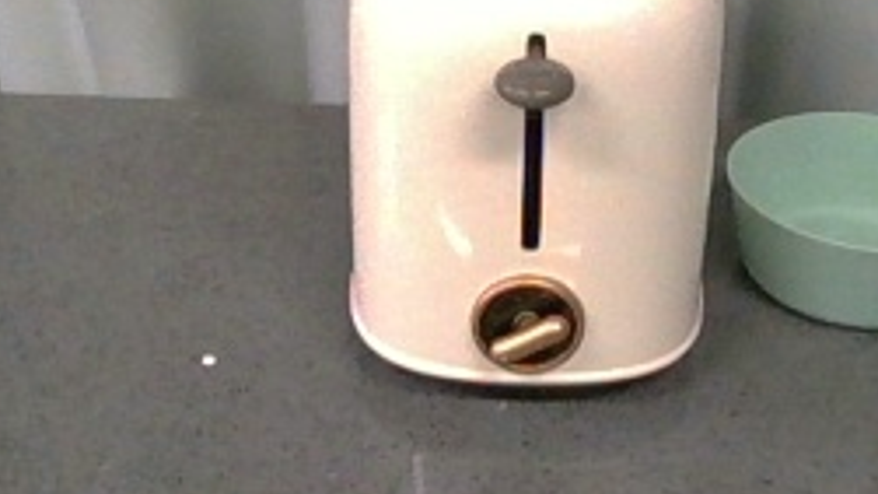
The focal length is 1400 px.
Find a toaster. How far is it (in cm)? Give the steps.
Location: (533, 68)
Endpoints: (351, 99), (715, 99)
Apparent size = 715 − 351 = 364 px
Physical size ≈ 12.2 cm
Depth = focal length × physical size ÷ apparent size = 1400 × 12.2 ÷ 364 = 46.9 cm
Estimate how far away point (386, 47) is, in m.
0.452
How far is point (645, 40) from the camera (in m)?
0.442
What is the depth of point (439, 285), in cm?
48.9
